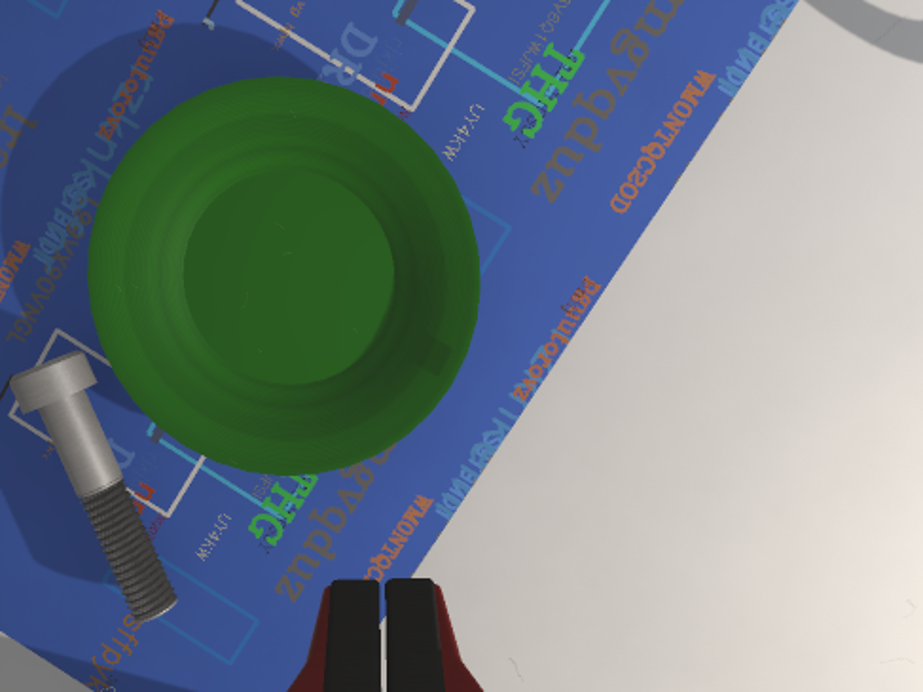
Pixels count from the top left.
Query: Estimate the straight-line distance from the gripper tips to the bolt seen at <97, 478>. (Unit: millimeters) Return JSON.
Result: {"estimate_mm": 222}
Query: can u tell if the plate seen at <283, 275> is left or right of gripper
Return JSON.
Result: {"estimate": "left"}
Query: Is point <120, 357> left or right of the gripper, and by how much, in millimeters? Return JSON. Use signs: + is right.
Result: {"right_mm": -103}
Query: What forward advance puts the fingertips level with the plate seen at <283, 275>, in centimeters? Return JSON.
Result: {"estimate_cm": 20.4}
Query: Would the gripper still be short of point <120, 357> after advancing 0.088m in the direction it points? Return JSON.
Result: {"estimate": true}
